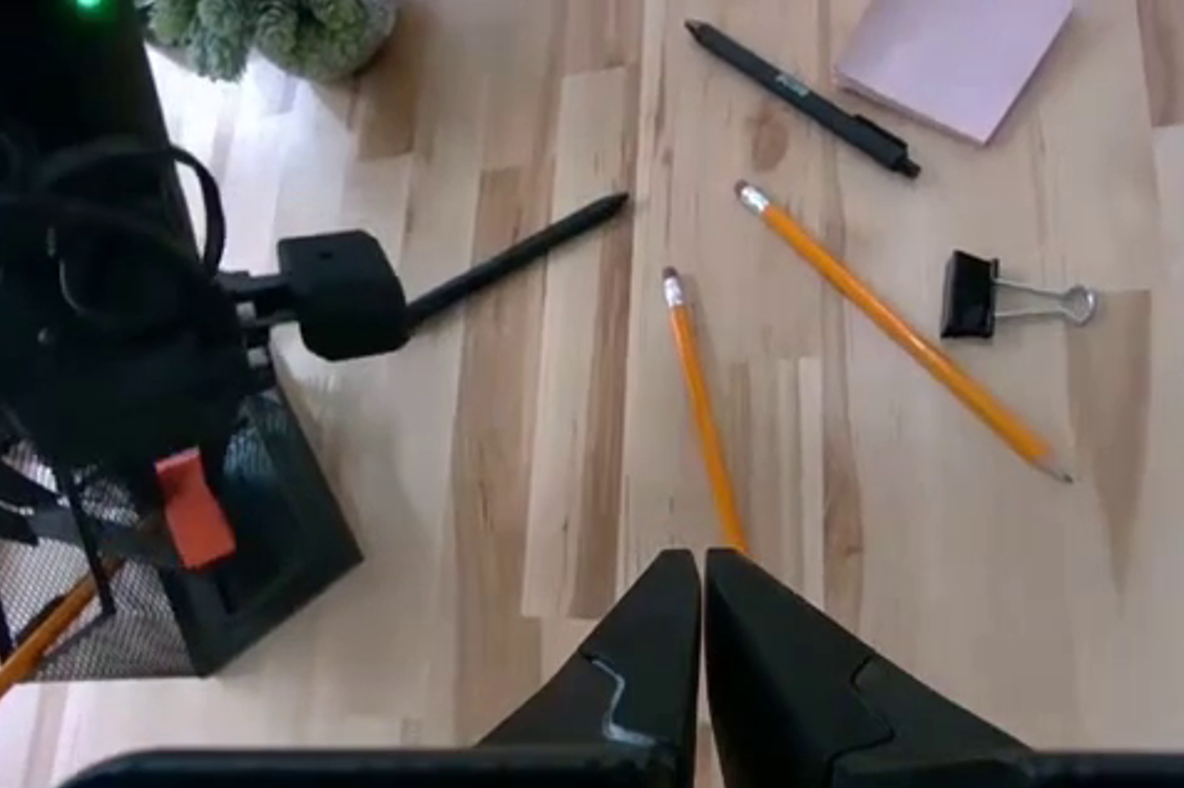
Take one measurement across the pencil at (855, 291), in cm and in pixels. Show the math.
Physical span ≈ 18.9 cm
Edges: (737, 188), (1070, 481)
Apparent span = √((1070 - 737)² + (481 - 188)²) = 444 px
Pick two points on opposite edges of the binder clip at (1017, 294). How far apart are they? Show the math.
Physical span ≈ 5.7 cm
Edges: (946, 294), (1095, 294)
Apparent span = 1095 - 946 = 149 px
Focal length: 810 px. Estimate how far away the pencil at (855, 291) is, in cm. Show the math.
Distance from the camera = focal length · physical span / apparent span = 810 · 18.9 / 444 = 34.5 cm
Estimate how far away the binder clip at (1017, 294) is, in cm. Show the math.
Distance from the camera = focal length · physical span / apparent span = 810 · 5.7 / 149 = 31.0 cm
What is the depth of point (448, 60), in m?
0.45
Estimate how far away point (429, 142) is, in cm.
44.1
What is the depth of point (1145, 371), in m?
0.30
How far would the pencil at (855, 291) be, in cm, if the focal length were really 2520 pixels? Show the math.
Distance from the camera = focal length · physical span / apparent span = 2520 · 18.9 / 444 = 107.3 cm
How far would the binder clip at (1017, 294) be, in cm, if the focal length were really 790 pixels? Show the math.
Distance from the camera = focal length · physical span / apparent span = 790 · 5.7 / 149 = 30.2 cm
